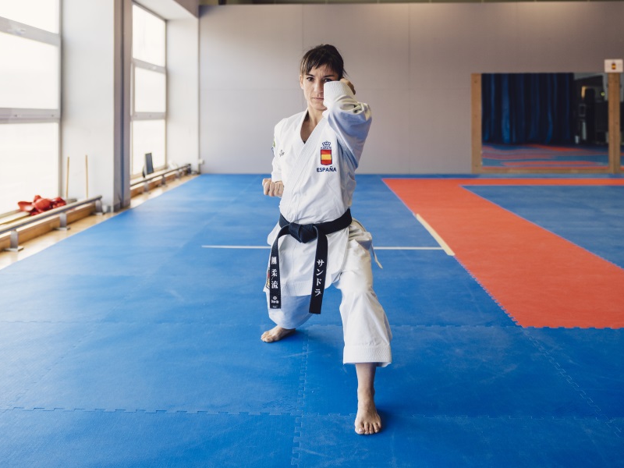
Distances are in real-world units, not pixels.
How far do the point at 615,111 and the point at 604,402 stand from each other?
12.3m

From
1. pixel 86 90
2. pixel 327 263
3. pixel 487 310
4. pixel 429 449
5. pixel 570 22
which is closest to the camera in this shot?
pixel 429 449

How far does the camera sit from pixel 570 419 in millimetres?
2567

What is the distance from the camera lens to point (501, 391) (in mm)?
2831

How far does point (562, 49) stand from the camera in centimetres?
1327

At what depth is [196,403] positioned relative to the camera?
2.67 metres

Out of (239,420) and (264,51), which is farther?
(264,51)

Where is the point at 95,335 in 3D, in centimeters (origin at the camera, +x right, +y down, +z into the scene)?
(-115, 54, 352)

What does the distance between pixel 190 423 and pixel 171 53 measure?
39.1ft

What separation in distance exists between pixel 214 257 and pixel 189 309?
1526mm

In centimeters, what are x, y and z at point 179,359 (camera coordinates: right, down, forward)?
(-63, 60, 317)

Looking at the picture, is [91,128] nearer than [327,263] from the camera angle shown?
No

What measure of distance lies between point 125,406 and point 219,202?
21.7ft

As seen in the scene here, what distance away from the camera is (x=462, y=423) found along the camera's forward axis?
99.8 inches

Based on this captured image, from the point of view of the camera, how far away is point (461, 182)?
39.1 ft

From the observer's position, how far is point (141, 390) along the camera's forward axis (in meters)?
2.80

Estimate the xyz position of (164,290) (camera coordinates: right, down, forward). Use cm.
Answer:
(-99, 38, 446)

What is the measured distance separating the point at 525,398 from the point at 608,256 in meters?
3.29

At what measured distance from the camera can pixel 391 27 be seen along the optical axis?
13.3 m

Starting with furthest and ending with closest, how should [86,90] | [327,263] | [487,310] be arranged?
[86,90] → [487,310] → [327,263]

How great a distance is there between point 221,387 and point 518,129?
1401 centimetres

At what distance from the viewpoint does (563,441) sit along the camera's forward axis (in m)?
2.39
